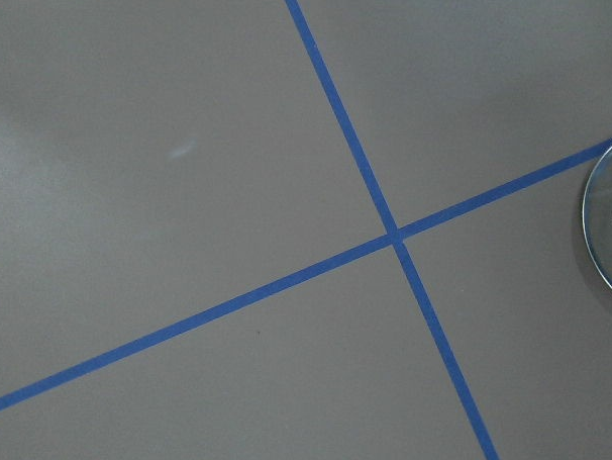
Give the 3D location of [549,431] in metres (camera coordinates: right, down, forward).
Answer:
(0.202, 0.167, 0.383)

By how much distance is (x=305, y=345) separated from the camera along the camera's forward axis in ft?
1.303

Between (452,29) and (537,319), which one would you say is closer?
(537,319)

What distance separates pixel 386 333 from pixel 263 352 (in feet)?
0.347

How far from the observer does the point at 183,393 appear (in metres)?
0.395

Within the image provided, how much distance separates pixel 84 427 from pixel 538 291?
1.318ft

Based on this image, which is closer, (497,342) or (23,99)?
(497,342)

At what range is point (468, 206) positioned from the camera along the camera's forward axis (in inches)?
16.06

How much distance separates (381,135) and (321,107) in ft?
0.194

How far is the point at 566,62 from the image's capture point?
421 mm

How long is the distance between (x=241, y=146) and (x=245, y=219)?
0.219 ft

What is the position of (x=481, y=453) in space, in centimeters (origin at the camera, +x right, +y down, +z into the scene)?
(14.5, 18.5, 38.3)

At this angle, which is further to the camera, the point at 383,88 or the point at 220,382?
the point at 383,88

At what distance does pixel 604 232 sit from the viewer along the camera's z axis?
0.401 meters

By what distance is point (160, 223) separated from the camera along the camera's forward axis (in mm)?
413

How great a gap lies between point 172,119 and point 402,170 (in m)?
0.211

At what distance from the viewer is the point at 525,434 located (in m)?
0.383

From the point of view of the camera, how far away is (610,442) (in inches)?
14.98

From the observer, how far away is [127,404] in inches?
15.55

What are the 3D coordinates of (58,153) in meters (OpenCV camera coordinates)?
(-0.223, -0.069, 0.424)

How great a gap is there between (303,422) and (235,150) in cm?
24.1
